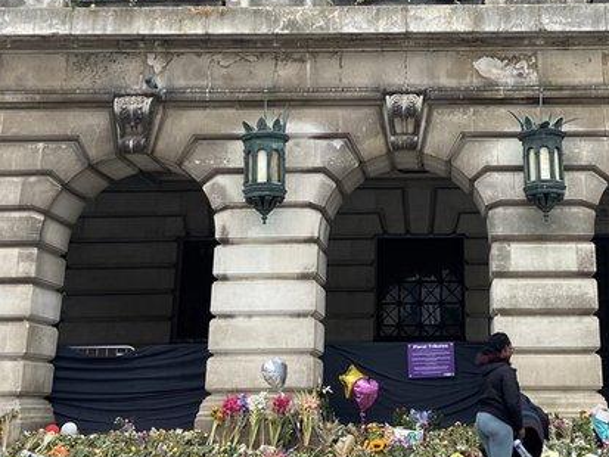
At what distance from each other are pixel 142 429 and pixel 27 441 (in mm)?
2706

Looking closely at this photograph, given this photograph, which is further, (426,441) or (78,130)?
(78,130)

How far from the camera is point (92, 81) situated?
1823 cm

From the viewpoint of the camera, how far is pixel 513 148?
16.5 m

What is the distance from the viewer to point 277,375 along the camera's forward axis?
15477 millimetres

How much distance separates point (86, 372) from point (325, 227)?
5458mm

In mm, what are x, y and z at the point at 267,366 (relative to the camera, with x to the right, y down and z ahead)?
(-578, 2315, 15469)

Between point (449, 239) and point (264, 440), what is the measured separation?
28.6 ft

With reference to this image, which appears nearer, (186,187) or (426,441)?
(426,441)

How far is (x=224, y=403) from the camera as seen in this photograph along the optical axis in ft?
50.5

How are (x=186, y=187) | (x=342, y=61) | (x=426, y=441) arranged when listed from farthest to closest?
(x=186, y=187) → (x=342, y=61) → (x=426, y=441)

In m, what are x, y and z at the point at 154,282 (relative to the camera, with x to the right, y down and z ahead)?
(-3.63, 1.30, 22.91)

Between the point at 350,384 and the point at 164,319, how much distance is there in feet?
25.8

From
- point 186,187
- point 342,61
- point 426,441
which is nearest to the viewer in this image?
point 426,441

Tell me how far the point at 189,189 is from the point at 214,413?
8896 millimetres

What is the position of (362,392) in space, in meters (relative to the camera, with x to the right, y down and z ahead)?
(1.02, 2.81, 15.51)

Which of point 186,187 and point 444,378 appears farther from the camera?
point 186,187

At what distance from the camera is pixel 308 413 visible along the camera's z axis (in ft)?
49.6

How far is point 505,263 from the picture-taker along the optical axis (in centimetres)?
1602

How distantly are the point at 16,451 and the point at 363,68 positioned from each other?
29.5 ft

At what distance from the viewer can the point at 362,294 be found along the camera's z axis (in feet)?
71.7

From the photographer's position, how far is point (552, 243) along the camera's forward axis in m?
16.0

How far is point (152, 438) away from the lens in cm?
1562
